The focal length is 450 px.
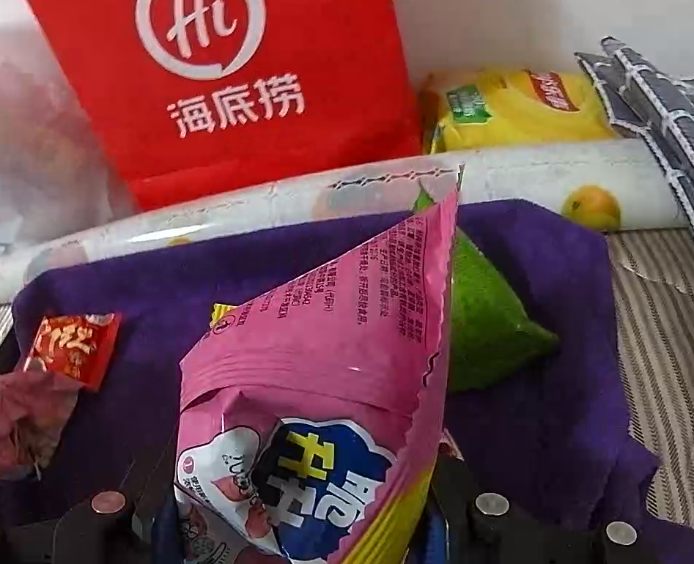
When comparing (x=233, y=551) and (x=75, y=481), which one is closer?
(x=233, y=551)

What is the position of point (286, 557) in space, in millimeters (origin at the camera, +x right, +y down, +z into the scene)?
(-10, 49, 69)

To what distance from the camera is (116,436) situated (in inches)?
7.99

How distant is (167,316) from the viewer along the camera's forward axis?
259 millimetres

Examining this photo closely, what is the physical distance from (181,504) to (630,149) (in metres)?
0.289

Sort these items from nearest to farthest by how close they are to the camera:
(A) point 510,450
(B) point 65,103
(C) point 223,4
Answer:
(A) point 510,450 → (C) point 223,4 → (B) point 65,103

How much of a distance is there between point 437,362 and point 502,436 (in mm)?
108

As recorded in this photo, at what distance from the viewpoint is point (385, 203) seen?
9.48 inches

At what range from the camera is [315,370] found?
2.89 inches

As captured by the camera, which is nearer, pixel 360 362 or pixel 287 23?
pixel 360 362

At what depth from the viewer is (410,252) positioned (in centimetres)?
8.8

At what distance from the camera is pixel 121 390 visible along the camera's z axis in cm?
22.5

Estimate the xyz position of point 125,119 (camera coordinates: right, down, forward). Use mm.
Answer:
(-154, -118, 278)

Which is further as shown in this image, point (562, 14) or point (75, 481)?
point (562, 14)

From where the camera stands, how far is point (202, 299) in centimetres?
26.1

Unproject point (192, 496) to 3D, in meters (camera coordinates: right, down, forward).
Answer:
(-0.028, 0.039, 0.073)

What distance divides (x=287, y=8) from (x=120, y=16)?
4.25 inches

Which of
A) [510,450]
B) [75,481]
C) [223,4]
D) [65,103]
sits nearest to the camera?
[510,450]

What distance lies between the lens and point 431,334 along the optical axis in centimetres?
8.0

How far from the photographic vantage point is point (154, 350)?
0.243 metres

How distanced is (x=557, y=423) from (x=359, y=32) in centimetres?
21.7

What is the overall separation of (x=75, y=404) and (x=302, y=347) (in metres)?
0.217

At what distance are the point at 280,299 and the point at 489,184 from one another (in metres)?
0.185
